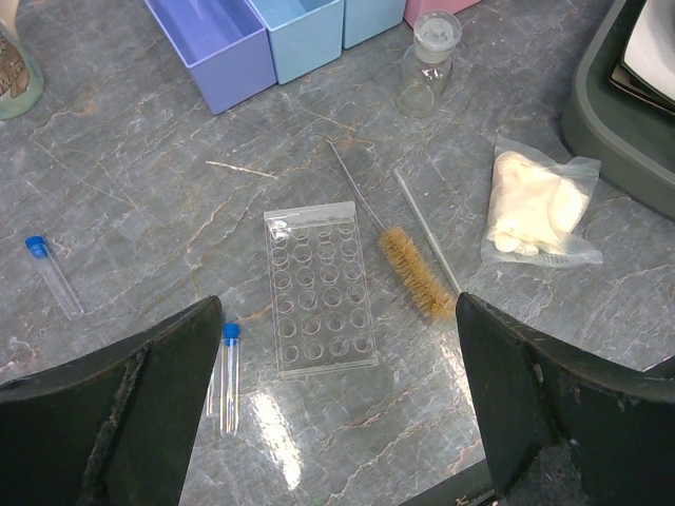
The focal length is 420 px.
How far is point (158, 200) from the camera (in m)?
0.374
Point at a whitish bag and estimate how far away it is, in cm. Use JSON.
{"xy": [540, 197], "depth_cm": 35.6}
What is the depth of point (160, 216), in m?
0.370
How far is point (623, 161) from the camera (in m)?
0.342
